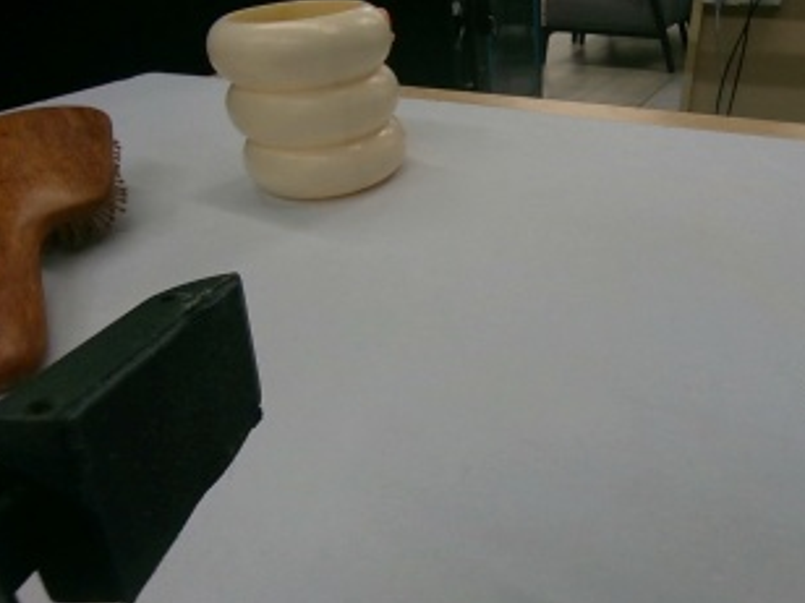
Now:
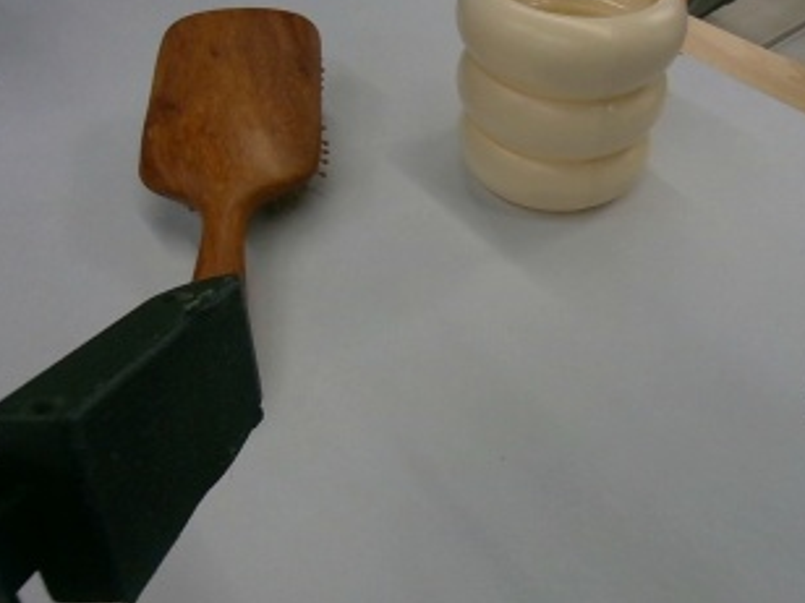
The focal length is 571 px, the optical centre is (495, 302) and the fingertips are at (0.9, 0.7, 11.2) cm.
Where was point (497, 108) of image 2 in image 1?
[264, 116]
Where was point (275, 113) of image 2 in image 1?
[65, 161]
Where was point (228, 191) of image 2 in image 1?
[19, 215]
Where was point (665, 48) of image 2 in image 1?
[376, 42]
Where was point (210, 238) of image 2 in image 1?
[0, 249]
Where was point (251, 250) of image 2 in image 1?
[48, 273]
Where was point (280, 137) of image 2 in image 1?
[71, 174]
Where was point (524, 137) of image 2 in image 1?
[287, 130]
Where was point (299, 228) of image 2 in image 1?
[101, 254]
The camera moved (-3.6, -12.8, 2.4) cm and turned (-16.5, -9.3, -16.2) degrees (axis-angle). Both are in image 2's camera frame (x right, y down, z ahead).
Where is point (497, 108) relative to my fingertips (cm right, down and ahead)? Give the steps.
In image 1: (264, 116)
Lens distortion: small
Corrected for the turn = (264, 116) rotated by (16.5, 9.3, 16.2) degrees = (428, -129)
Parallax in y = -129 - 108 = -237 px
Pixels from centre = -129 - 302 = -431 px
Depth = (focal length * move down - pixels from centre * move ahead) / parallax = (571 * (-12.8) - (-431) * 2.4) / (-237) = (-7308.8 - (-1034.4)) / (-237) = -6274.4 / (-237) = 26.5 cm
Right of the camera = (x - centre x) * depth / focal length = (497 - 495) * 26.5 / 571 = 0.1 cm
Down from the camera = (y - centre y) * depth / focal length = (108 - 302) * 26.5 / 571 = -9.0 cm
Offset = (right, down, depth) - fingertips = (0.1, -9.0, 26.5) - (0.9, 0.7, 11.2) = (-0.8, -9.7, 15.3) cm
Between the fingers? no
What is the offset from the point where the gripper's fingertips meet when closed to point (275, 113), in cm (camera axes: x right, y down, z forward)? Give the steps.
In image 1: (65, 161)
Lens distortion: small
Corrected for the turn = (65, 161) rotated by (16.5, 9.3, 16.2) degrees = (225, -119)
Parallax in y = -119 - 113 = -232 px
Pixels from centre = -119 - 302 = -421 px
Depth = (focal length * move down - pixels from centre * move ahead) / parallax = (571 * (-12.8) - (-421) * 2.4) / (-232) = (-7308.8 - (-1010.4)) / (-232) = -6298.4 / (-232) = 27.1 cm
Right of the camera = (x - centre x) * depth / focal length = (275 - 495) * 27.1 / 571 = -10.4 cm
Down from the camera = (y - centre y) * depth / focal length = (113 - 302) * 27.1 / 571 = -9.0 cm
Offset = (right, down, depth) - fingertips = (-10.4, -9.0, 27.1) - (0.9, 0.7, 11.2) = (-11.3, -9.7, 15.9) cm
Between the fingers? no
